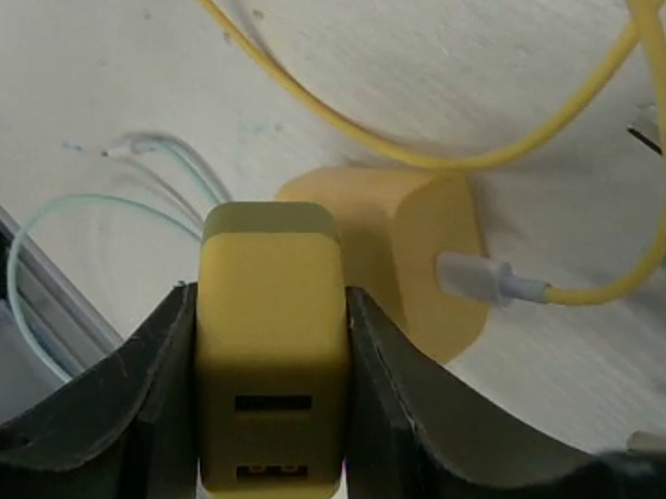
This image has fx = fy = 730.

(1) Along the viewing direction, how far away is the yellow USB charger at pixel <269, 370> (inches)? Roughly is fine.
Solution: 5 in
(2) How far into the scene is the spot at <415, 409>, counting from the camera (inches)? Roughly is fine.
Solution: 3 in
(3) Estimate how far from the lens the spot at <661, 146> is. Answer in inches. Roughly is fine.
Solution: 5 in
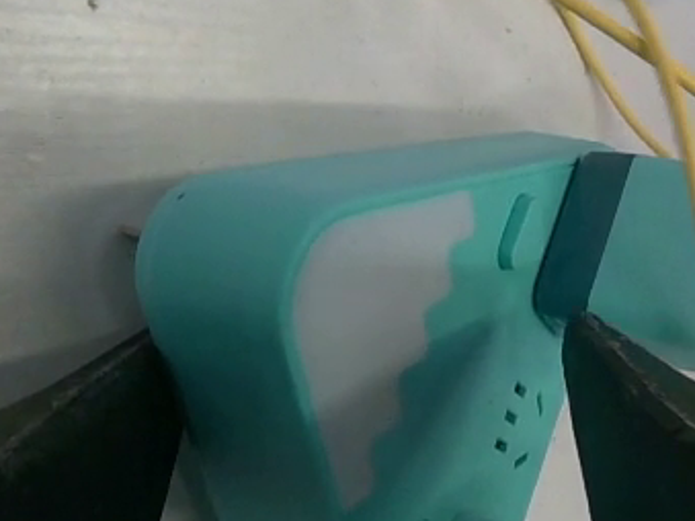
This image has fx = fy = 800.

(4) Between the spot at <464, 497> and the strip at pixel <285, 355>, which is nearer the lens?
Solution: the strip at pixel <285, 355>
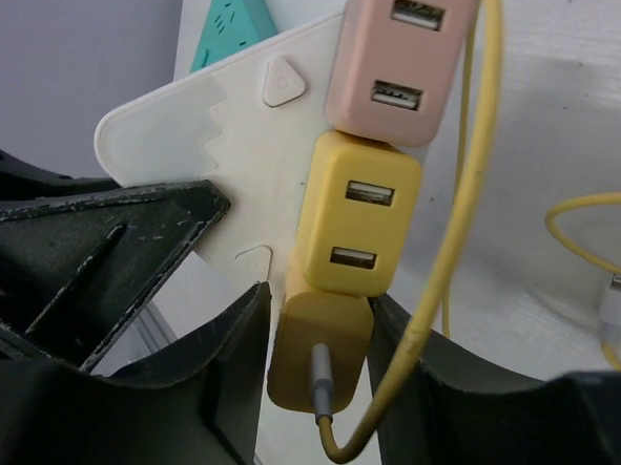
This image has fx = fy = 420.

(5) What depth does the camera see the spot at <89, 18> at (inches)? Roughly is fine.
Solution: 18 in
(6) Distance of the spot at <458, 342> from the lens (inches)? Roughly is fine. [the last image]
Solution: 9 in
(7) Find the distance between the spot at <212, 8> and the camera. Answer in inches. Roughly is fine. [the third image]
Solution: 13 in
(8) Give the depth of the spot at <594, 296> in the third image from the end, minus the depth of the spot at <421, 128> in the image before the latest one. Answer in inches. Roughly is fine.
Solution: -2 in
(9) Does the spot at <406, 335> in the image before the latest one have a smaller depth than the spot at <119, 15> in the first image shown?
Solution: yep
